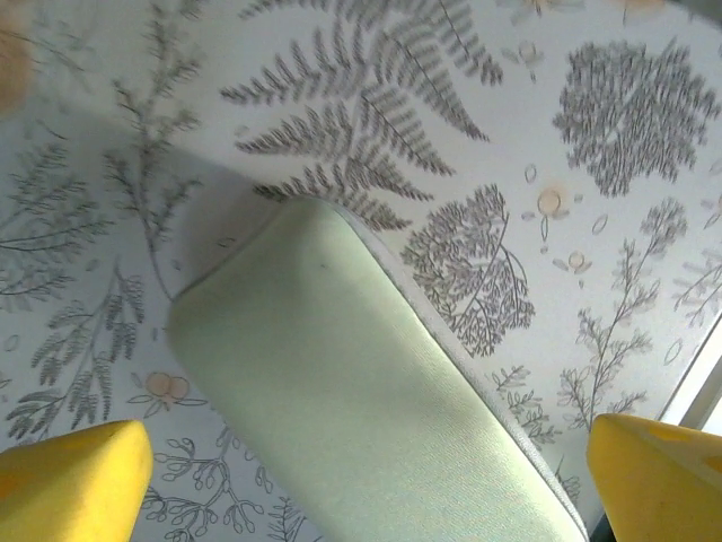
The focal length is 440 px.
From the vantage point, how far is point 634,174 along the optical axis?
6.71 inches

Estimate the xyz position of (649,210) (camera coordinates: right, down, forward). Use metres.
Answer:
(0.113, -0.024, 0.172)

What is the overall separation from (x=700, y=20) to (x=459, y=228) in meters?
0.117

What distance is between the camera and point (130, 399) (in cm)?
18.1

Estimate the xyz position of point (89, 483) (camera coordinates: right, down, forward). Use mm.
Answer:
(-47, 37, 75)

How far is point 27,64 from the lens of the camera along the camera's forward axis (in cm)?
16.3

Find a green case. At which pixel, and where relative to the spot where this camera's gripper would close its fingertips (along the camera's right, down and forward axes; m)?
[361,418], offset (-0.002, 0.009, 0.039)

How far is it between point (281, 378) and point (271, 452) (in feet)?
0.081

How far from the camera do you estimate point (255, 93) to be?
16.5cm

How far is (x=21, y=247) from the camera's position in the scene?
6.76 inches

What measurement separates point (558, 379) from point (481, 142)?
102mm

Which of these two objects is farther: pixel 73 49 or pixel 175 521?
pixel 175 521

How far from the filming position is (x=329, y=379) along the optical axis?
0.131 meters

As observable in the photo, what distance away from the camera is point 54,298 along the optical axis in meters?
0.175

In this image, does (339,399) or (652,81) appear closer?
(339,399)

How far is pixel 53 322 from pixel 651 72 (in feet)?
0.833

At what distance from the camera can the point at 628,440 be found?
81mm
